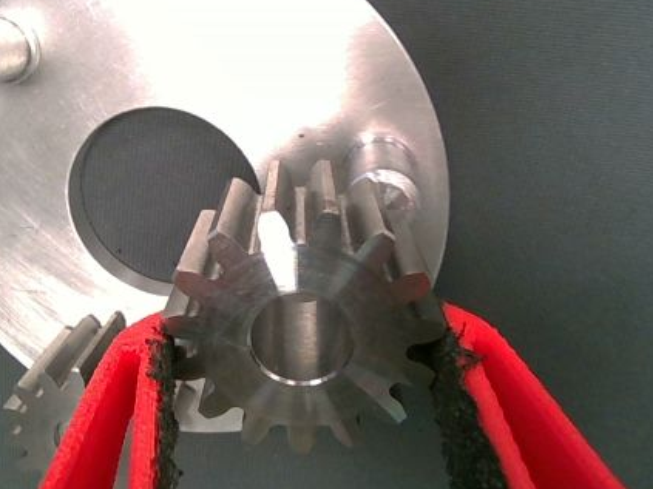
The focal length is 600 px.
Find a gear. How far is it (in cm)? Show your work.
Pixel: (298, 307)
Edges: (181, 346), (424, 265)
Apparent size = √((424 − 181)² + (346 − 265)²) = 256 px
Real size ≈ 3.7 cm
Distance from the camera = focal length × real size ÷ apparent size = 600 × 3.7 ÷ 256 = 8.7 cm
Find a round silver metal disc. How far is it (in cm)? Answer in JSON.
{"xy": [203, 17], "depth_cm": 13.4}
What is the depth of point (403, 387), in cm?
16.1
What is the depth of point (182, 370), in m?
0.091
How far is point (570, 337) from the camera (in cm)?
15.0
